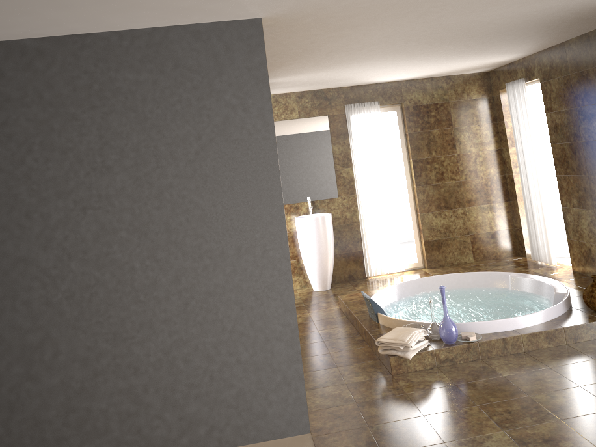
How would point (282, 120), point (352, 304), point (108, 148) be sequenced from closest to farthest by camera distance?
point (108, 148) → point (352, 304) → point (282, 120)

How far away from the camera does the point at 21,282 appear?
3.36 metres

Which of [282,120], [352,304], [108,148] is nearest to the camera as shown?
[108,148]

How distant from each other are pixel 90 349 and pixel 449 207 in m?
5.31

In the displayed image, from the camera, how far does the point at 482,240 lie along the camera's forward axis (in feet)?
25.1

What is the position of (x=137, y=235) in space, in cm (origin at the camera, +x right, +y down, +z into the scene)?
(-94, 6, 340)

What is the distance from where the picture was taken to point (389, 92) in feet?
24.1

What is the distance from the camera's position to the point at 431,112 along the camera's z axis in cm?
744

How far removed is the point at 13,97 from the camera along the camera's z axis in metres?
3.25

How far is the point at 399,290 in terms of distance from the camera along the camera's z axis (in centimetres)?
603

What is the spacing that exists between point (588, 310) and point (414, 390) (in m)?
1.75

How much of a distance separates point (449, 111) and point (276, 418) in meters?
5.15

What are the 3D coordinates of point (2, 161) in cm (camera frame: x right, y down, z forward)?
(-172, -36, 328)

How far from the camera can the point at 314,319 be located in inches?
236

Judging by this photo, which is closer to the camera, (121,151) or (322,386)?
(121,151)

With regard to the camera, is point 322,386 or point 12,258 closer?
point 12,258

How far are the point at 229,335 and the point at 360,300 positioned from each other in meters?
2.67

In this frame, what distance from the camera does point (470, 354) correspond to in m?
4.35

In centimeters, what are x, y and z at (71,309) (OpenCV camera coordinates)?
(-129, 47, 340)

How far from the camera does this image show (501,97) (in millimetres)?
7321

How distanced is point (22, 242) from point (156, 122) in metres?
1.01

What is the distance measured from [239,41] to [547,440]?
276 cm
